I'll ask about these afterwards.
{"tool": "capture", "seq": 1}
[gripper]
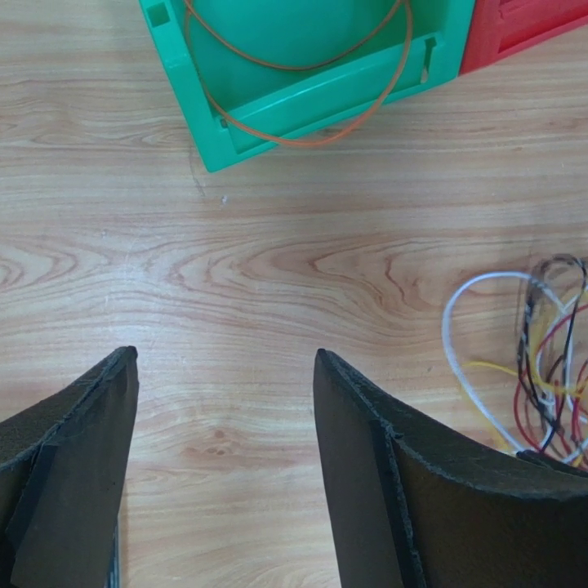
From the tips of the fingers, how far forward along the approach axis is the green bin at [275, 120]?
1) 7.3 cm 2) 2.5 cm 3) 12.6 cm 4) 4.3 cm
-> 3) 12.6 cm
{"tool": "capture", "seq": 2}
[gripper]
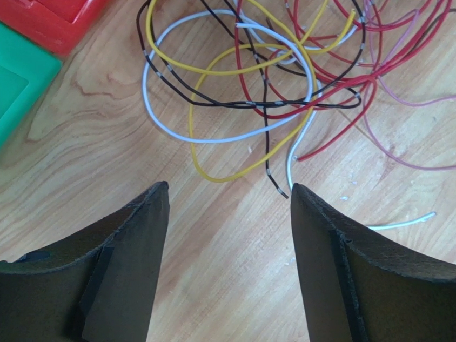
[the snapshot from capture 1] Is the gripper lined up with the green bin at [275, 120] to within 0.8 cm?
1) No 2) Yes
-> 1) No
